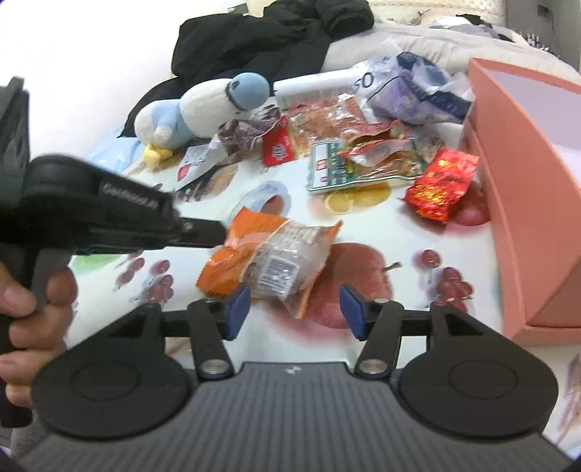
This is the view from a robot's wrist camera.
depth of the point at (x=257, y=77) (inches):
14.7
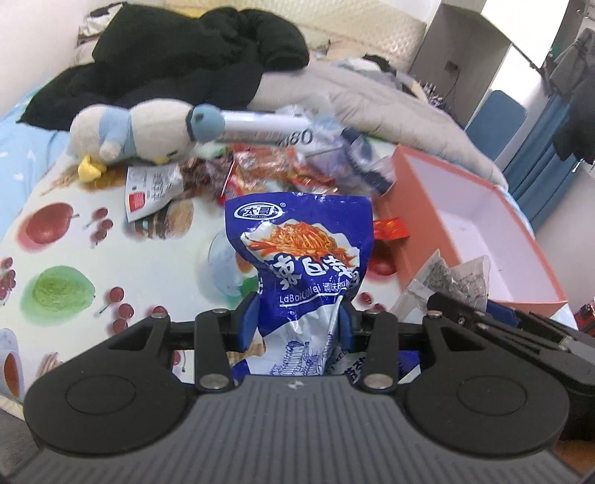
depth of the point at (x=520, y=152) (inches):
70.0
